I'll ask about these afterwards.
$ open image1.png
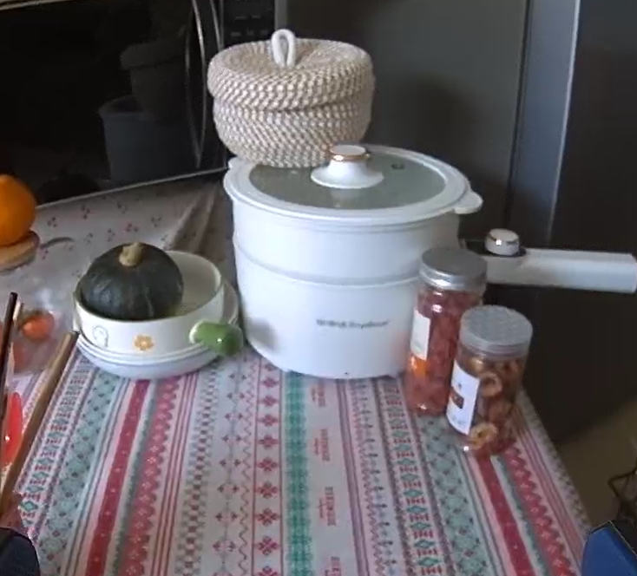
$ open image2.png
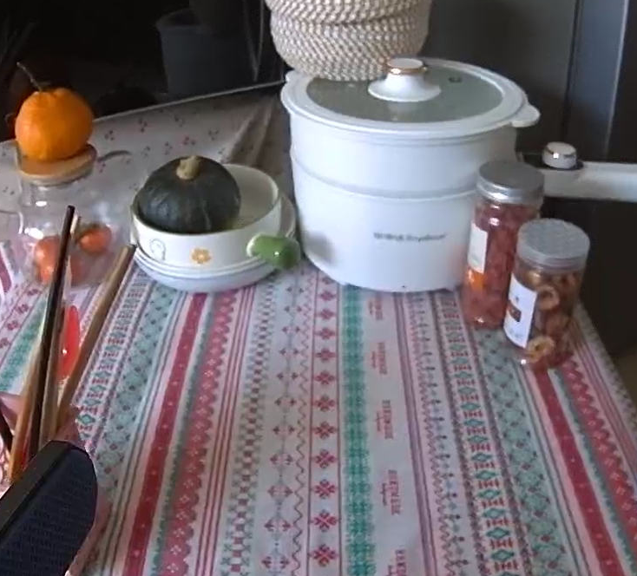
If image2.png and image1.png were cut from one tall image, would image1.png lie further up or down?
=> up
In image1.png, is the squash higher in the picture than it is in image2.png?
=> no
